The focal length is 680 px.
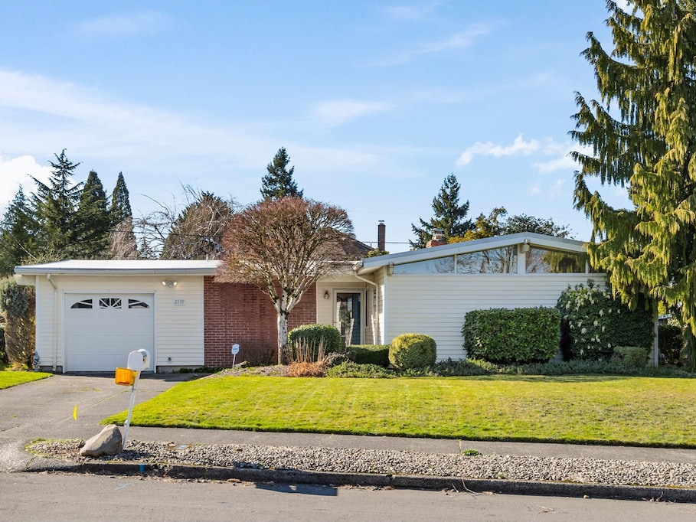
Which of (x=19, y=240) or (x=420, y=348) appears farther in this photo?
(x=19, y=240)

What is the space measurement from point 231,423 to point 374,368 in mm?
6117

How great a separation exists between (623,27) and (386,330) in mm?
9863

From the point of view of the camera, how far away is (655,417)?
33.1ft

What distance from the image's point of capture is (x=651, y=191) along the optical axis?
16.2 metres

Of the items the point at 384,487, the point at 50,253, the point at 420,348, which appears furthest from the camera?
the point at 50,253

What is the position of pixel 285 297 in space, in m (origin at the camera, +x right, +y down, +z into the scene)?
(-1.57, 0.91, 17.01)

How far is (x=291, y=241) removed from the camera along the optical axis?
1592 cm

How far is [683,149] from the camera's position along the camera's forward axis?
15904mm

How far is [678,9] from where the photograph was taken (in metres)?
16.9

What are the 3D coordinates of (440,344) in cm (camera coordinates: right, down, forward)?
(234, 210, 1735)

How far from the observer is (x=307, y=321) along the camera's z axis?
62.0 ft

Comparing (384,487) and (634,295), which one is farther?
(634,295)

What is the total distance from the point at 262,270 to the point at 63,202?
95.6ft

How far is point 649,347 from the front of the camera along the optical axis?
17196mm

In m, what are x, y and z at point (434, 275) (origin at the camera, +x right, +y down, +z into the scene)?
(2.19, 0.38, 17.37)

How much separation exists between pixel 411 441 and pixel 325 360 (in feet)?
22.0

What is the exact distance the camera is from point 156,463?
740cm

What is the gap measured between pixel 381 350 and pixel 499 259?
4.09 meters

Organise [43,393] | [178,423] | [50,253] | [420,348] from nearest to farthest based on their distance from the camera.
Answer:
[178,423] < [43,393] < [420,348] < [50,253]

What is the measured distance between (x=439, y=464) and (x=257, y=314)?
11.6 m

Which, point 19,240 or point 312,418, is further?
point 19,240

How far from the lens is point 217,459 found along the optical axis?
751 centimetres
